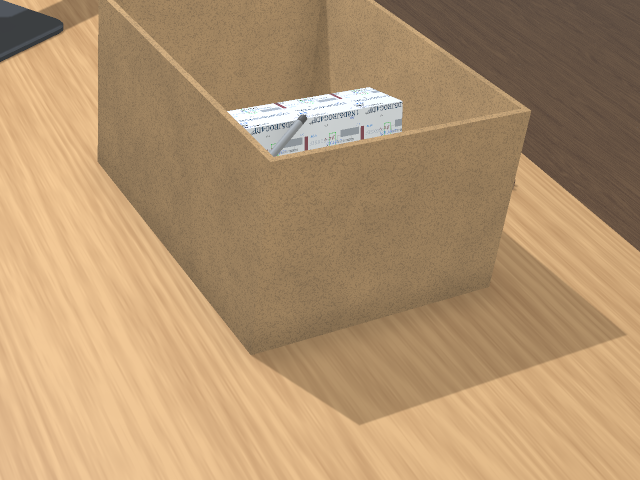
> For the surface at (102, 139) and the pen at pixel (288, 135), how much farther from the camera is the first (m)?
0.21 metres
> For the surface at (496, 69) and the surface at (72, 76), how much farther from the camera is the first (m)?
2.35 metres
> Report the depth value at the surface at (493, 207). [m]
1.20 metres
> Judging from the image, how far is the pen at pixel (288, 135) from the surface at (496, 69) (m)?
2.89 metres
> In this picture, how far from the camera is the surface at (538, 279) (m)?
1.29 metres
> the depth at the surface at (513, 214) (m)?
1.40 metres
